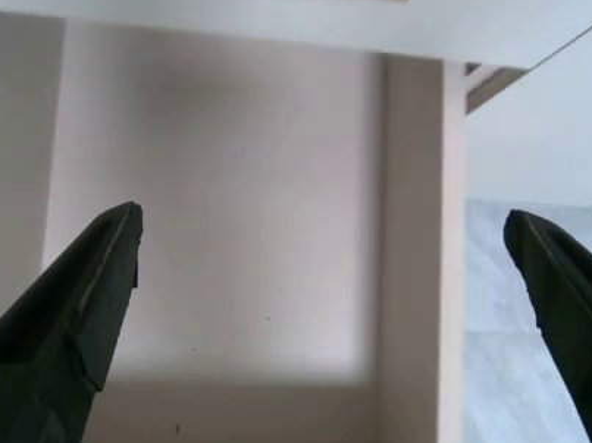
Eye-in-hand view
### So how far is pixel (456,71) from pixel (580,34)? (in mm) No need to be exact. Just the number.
86

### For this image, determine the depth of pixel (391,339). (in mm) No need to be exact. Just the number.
443

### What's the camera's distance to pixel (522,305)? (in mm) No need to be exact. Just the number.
899

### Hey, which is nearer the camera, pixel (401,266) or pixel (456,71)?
pixel (456,71)

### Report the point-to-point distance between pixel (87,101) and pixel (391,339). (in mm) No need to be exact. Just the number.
366

